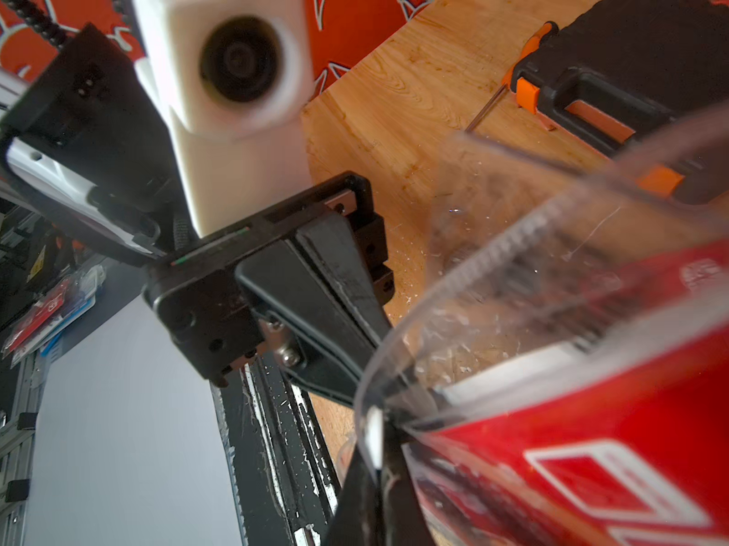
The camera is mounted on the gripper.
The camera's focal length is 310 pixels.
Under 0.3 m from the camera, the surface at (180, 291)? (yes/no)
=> yes
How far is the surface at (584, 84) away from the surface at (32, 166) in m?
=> approx. 0.515 m
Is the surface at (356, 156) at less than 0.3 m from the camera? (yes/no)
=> no
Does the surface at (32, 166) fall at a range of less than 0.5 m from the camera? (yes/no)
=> yes
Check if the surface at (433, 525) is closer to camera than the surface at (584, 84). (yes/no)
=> yes
